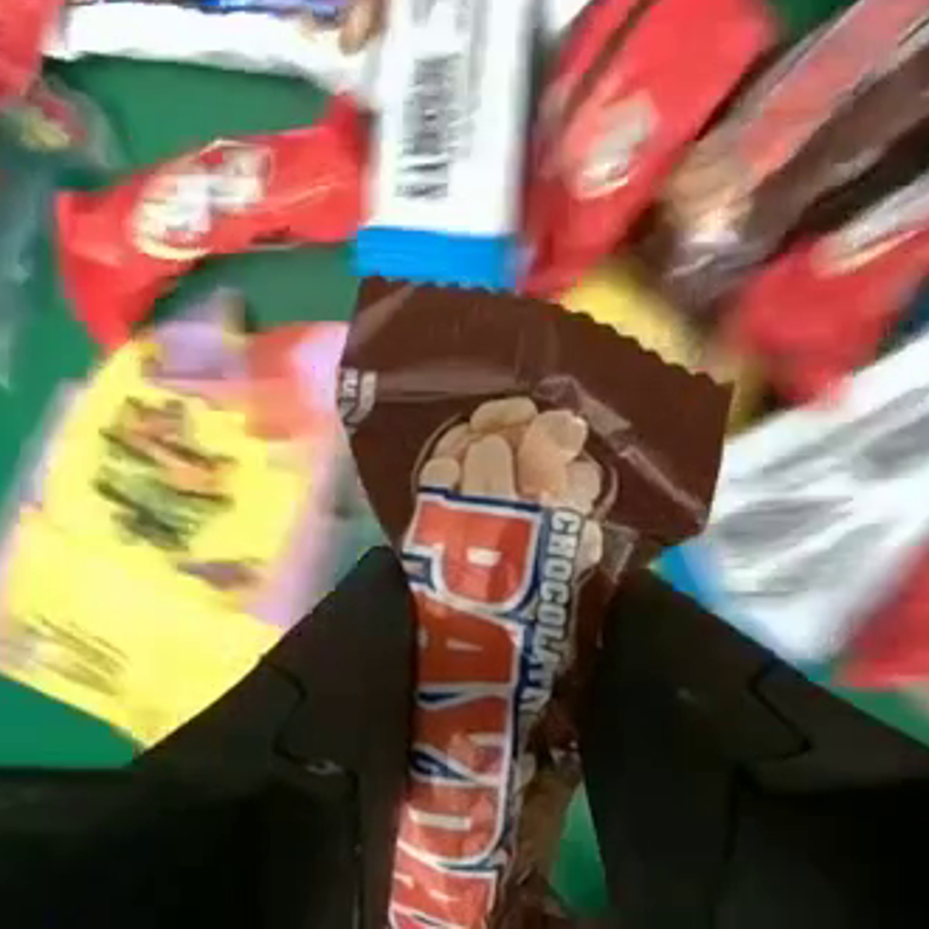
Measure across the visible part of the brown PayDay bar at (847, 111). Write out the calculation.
Actual size ≈ 2.7 cm
Edges: (797, 45), (883, 157)
Size in the image = √((883 - 797)² + (157 - 45)²) = 141 px
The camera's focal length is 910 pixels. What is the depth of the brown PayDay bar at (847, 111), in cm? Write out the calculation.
Depth = focal length × actual size / size in the image = 910 × 2.7 / 141 = 17.4 cm
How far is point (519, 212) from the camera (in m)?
0.186
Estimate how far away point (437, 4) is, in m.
0.189
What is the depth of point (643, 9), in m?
0.177
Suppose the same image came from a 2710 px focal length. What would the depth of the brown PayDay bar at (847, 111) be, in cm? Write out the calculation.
Depth = focal length × actual size / size in the image = 2710 × 2.7 / 141 = 51.9 cm
